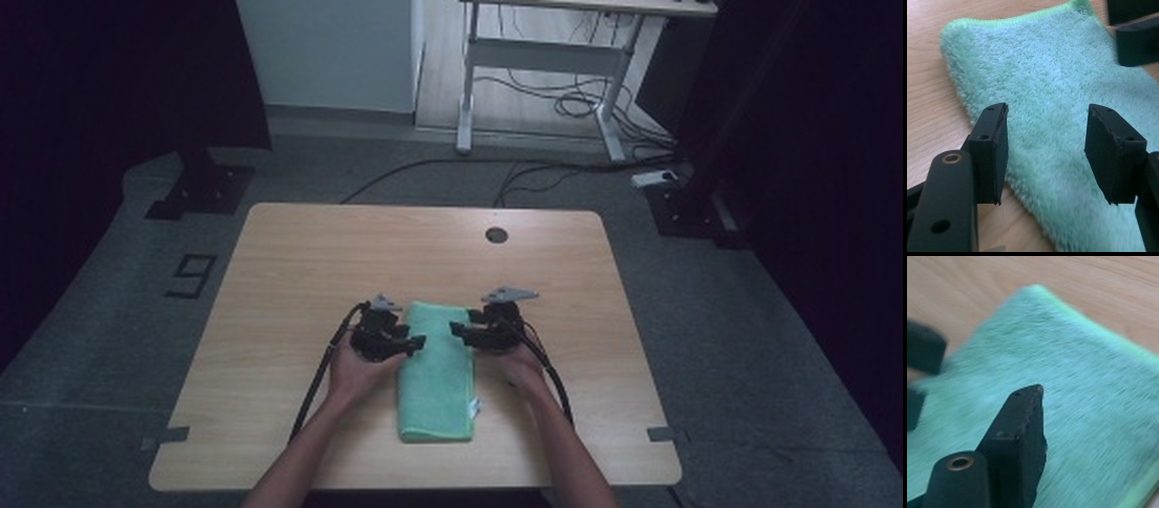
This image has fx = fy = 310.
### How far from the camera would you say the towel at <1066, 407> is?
4.8 inches

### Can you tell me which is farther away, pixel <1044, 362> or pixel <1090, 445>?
pixel <1044, 362>

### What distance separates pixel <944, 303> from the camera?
9.2 inches

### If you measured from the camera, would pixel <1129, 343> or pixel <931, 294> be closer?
pixel <1129, 343>

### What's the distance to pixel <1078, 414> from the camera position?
4.5 inches

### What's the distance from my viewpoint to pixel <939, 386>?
6.6 inches

